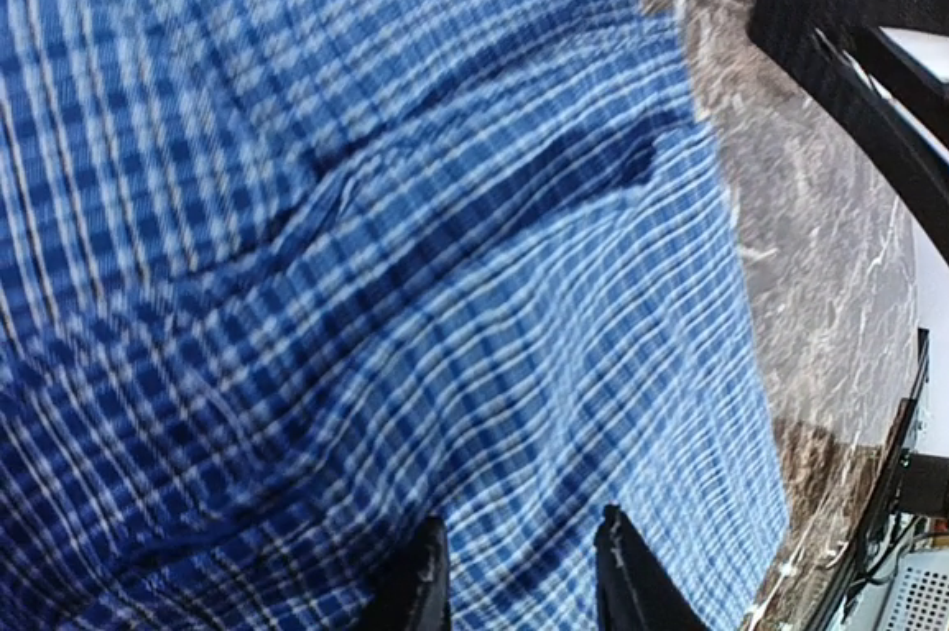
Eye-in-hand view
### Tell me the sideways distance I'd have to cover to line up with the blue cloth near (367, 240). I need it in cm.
left 2.7 cm

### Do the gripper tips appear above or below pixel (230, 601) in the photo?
above

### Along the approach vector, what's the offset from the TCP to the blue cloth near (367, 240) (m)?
approximately 0.023 m

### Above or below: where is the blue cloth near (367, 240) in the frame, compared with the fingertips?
above

